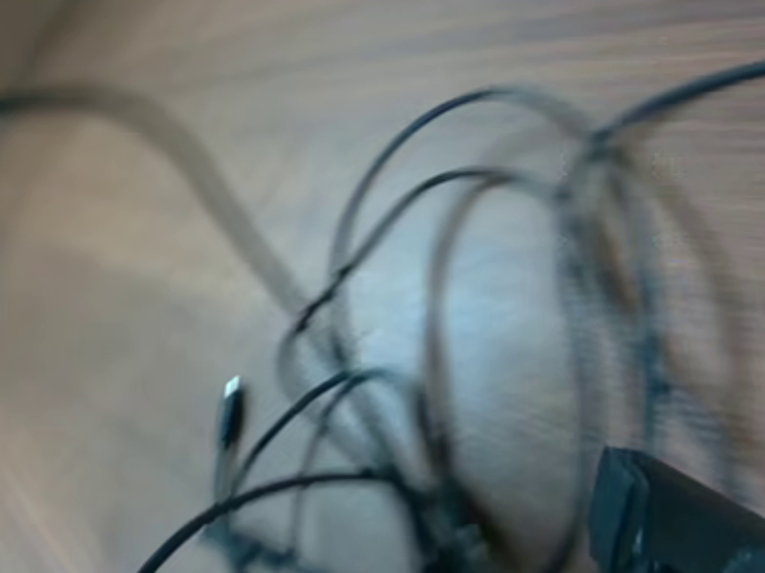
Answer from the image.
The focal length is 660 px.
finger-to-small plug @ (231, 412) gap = 20.3 centimetres
